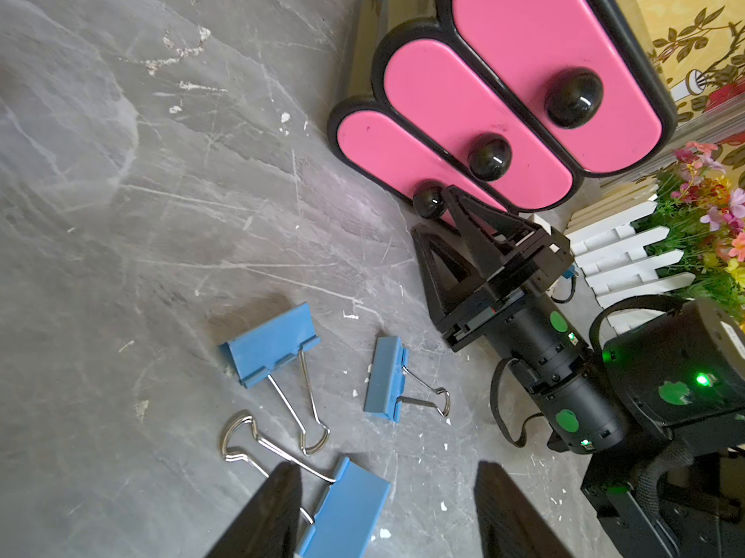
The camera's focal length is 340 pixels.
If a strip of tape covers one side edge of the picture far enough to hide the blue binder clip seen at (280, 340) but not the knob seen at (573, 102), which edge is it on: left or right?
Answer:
Left.
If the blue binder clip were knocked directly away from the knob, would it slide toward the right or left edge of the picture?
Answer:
Left.
